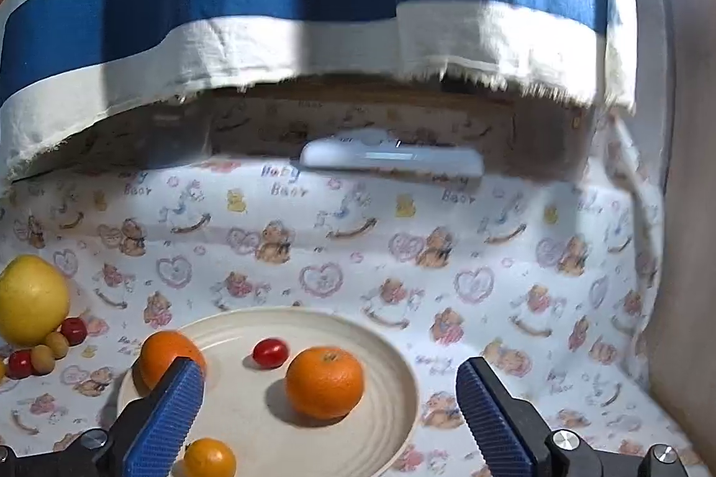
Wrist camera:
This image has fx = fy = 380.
Please work out how wide the small orange fruit located at (325, 378) is. -> approx. 0.048 m
Find the depth of the small orange fruit located at (325, 378). -> approx. 0.218 m
How far is it from the plate located at (297, 463) over to the small orange fruit located at (325, 378)? -> approx. 0.054 m
